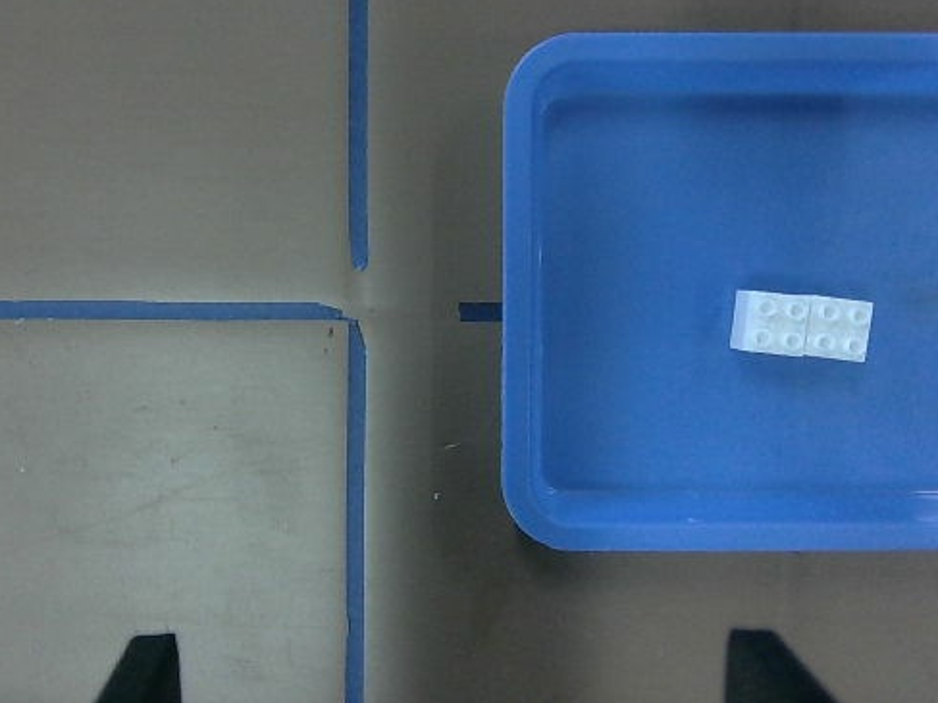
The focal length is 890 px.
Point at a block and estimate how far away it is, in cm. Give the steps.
Location: (838, 322)
Edges: (807, 324), (868, 332)
Size in the image = √((868 − 807)² + (332 − 324)²) = 62 px
True size ≈ 3.4 cm
Depth = focal length × true size ÷ size in the image = 890 × 3.4 ÷ 62 = 48.8 cm
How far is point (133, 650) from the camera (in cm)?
13.8
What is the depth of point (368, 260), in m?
0.491
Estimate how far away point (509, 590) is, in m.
0.500
